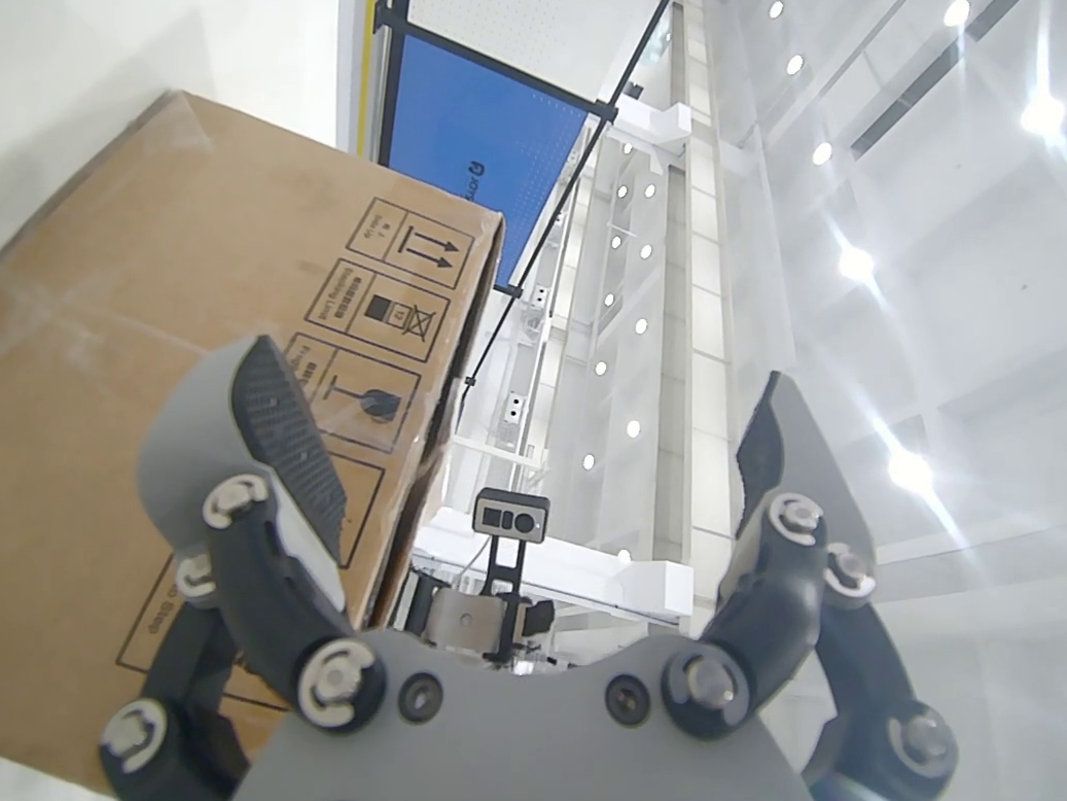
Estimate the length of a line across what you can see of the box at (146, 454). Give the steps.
Actual size ≈ 23.2 cm
Edges: (28, 764), (272, 126)
Apparent size = √((272 − 28)² + (764 − 126)²) = 683 px
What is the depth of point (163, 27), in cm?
19.0
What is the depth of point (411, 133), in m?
2.553
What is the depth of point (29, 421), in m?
0.139
